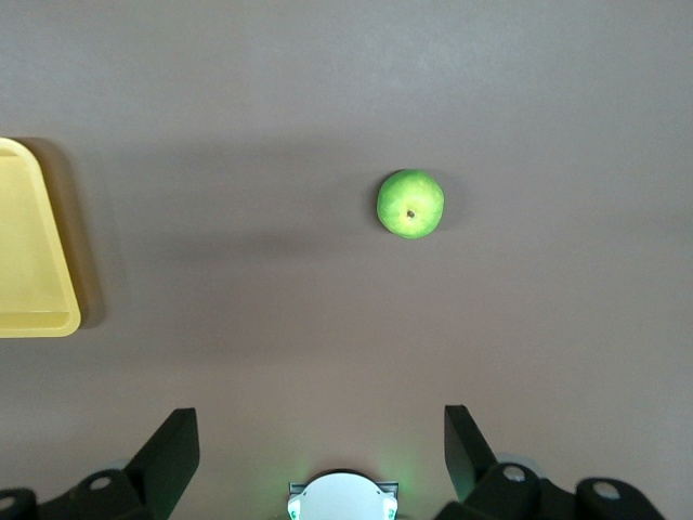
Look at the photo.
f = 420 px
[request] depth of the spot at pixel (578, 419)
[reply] About 666 millimeters.
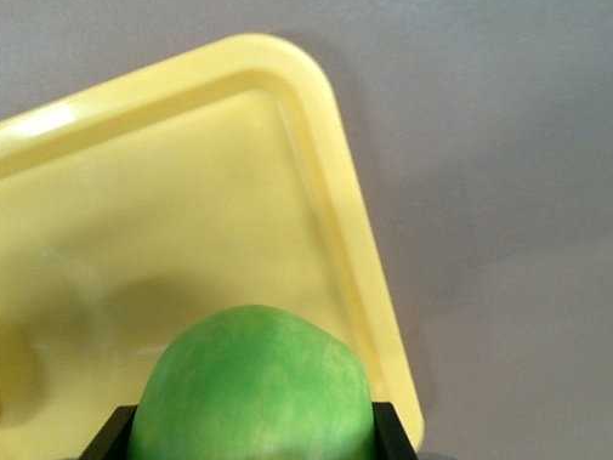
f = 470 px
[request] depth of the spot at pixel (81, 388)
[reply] About 287 millimeters.
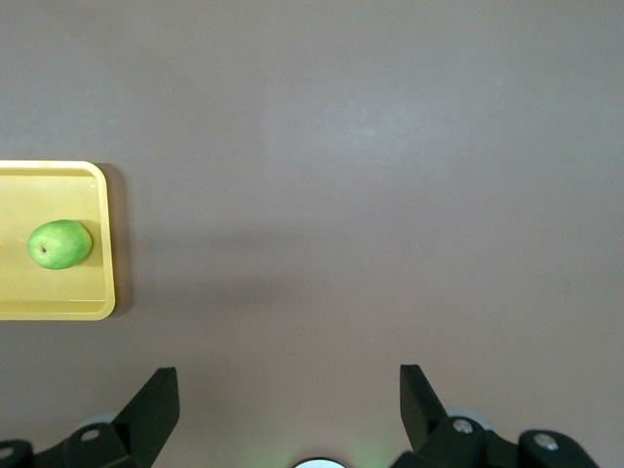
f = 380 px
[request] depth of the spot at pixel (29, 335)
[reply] About 666 millimeters.
